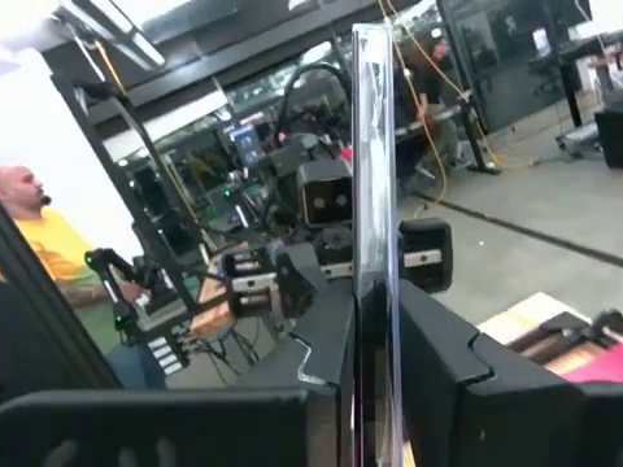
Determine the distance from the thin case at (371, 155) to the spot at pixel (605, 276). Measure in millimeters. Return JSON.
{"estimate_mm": 2568}

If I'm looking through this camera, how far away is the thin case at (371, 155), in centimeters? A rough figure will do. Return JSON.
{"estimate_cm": 10}

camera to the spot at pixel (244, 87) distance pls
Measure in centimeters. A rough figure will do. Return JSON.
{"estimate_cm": 485}

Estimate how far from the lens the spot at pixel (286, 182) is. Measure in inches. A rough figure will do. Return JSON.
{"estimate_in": 15}

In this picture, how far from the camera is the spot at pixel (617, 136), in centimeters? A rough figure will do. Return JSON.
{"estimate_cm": 304}

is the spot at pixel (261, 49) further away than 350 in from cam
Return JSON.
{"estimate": false}

